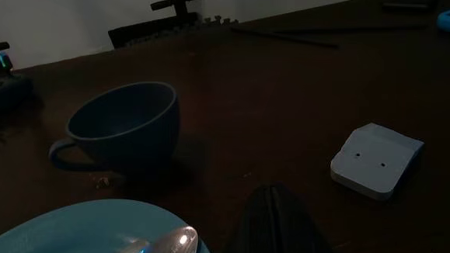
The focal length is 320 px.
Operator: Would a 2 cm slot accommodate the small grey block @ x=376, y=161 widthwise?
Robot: No.
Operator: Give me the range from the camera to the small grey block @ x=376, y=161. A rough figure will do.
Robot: 23 cm.
